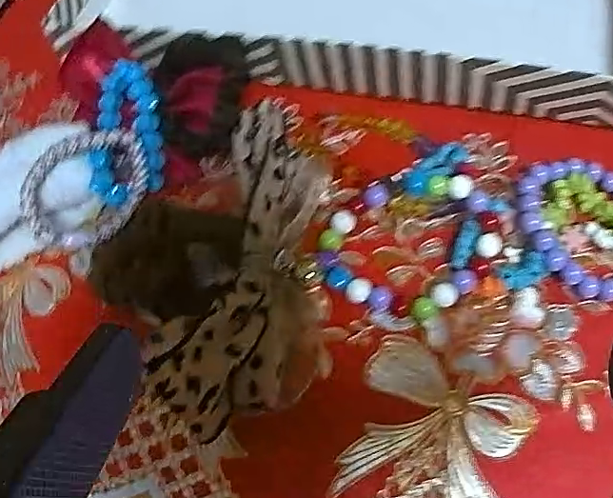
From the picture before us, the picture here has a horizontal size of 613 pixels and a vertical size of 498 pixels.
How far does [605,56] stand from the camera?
0.890 feet

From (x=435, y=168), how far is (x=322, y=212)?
0.05 m

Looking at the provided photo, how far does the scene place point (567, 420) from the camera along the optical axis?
20.2 centimetres

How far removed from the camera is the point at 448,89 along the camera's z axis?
10.17 inches

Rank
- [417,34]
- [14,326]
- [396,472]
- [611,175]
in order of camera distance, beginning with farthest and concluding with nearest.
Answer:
[417,34]
[14,326]
[611,175]
[396,472]

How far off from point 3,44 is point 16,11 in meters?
0.04

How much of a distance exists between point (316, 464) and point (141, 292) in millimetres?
97

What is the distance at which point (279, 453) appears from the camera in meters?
0.21

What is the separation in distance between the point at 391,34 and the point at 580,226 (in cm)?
14.6

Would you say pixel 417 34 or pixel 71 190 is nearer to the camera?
pixel 71 190

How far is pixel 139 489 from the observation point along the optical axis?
0.704 ft

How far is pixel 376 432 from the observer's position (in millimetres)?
213

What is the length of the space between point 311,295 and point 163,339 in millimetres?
71

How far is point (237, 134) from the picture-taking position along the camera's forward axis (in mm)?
254

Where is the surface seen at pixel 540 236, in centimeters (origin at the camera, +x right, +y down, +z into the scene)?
(9.2, -0.3, 22.1)

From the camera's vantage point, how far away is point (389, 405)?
0.711 ft

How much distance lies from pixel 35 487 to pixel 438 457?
162 mm

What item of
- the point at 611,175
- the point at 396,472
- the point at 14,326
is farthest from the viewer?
the point at 14,326

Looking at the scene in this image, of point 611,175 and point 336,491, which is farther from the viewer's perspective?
point 611,175

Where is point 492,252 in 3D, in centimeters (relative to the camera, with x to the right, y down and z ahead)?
(7.3, 0.3, 22.3)

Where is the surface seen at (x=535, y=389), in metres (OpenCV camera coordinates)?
(0.086, 0.056, 0.210)

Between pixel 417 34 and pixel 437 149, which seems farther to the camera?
pixel 417 34

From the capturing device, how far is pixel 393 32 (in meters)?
0.30
